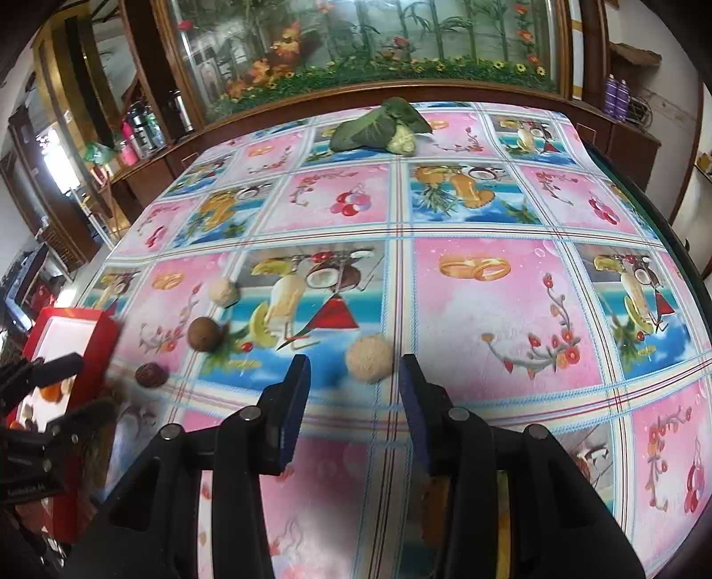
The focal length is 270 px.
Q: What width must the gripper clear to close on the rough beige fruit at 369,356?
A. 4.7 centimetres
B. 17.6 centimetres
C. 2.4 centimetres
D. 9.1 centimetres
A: C
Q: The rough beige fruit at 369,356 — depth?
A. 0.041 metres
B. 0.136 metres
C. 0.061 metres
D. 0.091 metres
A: B
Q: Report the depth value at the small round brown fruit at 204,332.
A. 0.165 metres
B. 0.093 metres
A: A
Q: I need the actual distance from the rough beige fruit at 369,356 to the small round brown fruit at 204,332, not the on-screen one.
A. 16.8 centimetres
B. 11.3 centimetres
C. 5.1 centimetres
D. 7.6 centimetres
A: B
